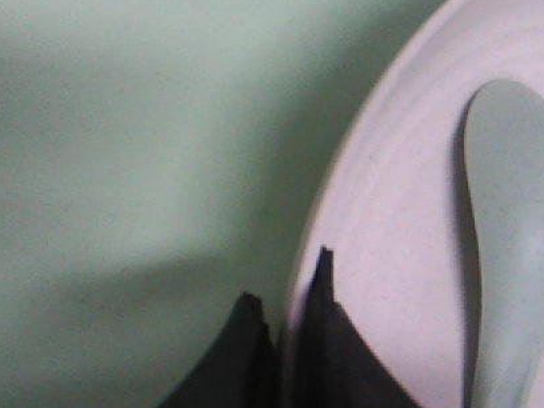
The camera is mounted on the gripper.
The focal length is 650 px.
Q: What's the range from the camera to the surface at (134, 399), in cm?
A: 13.8 centimetres
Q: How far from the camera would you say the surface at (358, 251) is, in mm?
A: 155 millimetres
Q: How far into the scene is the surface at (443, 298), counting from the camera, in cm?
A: 16.8 centimetres
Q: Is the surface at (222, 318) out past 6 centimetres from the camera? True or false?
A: true
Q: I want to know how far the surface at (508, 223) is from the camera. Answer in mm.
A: 172 millimetres
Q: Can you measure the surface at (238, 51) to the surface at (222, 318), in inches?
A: 2.7 inches
